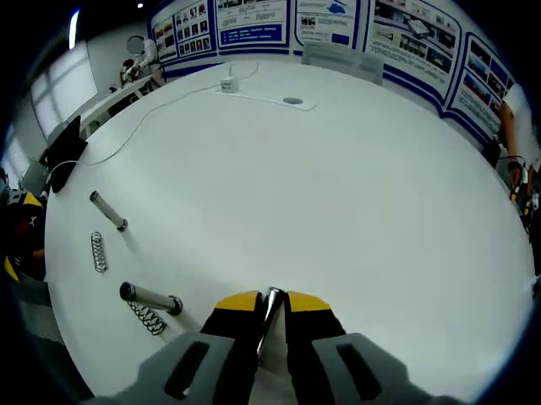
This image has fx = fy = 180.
The spot at (236, 221) is how far from the camera?
Depth: 157 millimeters.
Work out how far the spot at (325, 230) is from the spot at (360, 204).
My estimate is 52 millimeters.
Which is nearer in depth, the spot at (360, 204) or the spot at (171, 239)?
The spot at (171, 239) is nearer the lens.
